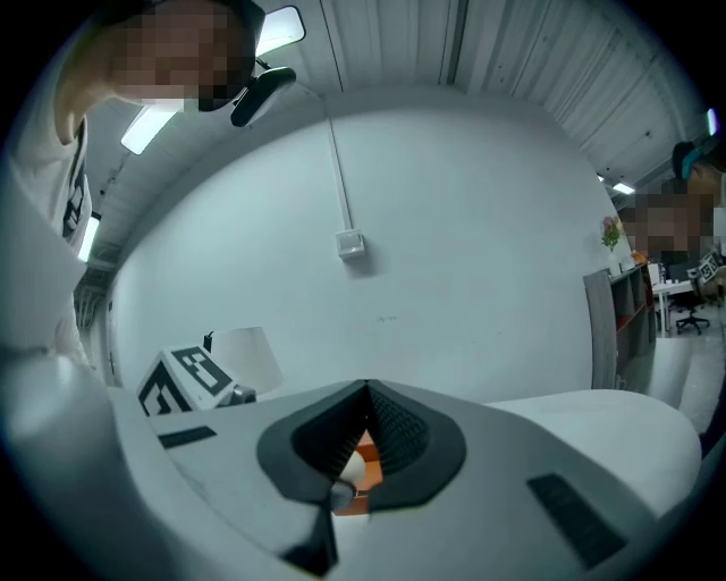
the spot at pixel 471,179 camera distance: 563 mm.
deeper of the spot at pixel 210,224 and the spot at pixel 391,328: The spot at pixel 210,224.
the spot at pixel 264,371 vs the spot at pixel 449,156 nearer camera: The spot at pixel 264,371.
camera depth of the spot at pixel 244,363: 347 mm.
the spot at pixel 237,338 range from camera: 360 mm.
